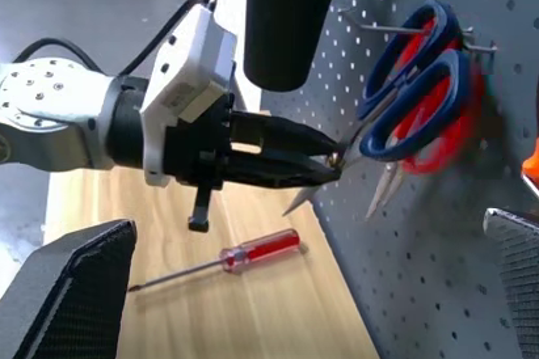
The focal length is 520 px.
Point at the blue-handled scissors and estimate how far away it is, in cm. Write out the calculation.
Pixel: (419, 75)
Edge pixels: (383, 160), (455, 17)
Size in the image = √((455 - 383)² + (160 - 17)²) = 160 px
Physical size ≈ 8.5 cm
Distance from the camera = focal length × physical size / size in the image = 520 × 8.5 / 160 = 27.6 cm
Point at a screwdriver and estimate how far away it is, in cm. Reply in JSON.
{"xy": [235, 258], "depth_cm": 50.8}
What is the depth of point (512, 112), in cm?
26.1
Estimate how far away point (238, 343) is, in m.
0.442
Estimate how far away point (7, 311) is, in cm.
6.6
